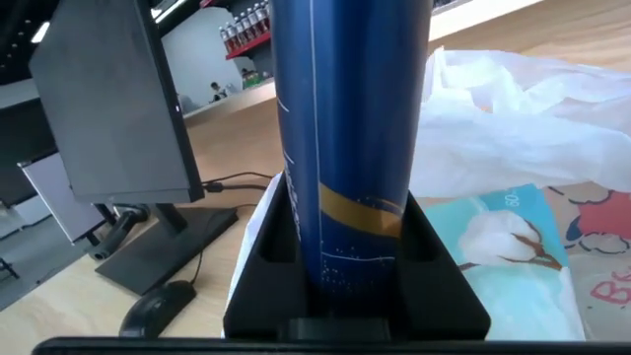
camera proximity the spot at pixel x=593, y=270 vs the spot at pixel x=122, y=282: the spot at pixel x=593, y=270
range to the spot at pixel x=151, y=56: 316 millimeters
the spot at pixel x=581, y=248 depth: 222 millimeters
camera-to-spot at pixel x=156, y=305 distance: 362 millimeters
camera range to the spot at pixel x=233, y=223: 523 millimeters
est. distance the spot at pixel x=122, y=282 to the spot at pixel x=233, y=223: 179 millimeters
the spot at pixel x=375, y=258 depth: 73 millimeters
